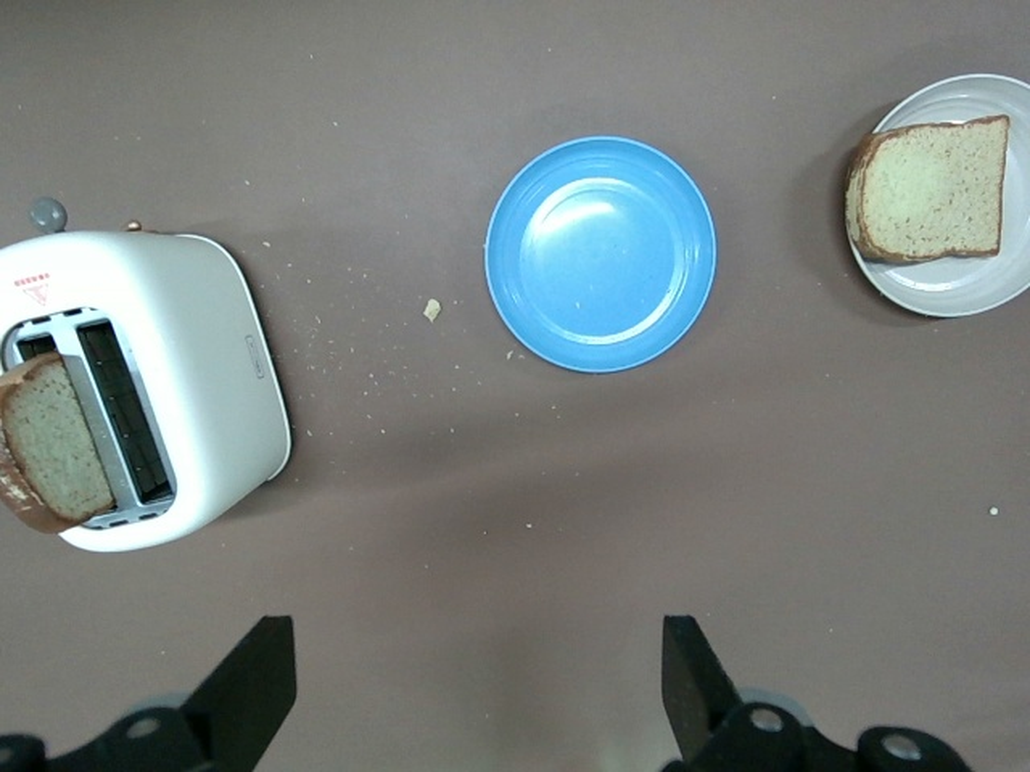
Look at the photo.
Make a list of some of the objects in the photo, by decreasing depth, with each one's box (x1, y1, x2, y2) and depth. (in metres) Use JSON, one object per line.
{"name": "white plate", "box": [851, 74, 1030, 317], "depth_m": 0.552}
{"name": "blue plate", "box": [484, 137, 716, 373], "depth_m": 0.550}
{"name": "bread slice", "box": [845, 116, 1009, 262], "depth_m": 0.514}
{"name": "white toaster", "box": [0, 232, 291, 552], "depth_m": 0.414}
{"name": "bread slice", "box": [0, 352, 114, 532], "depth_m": 0.386}

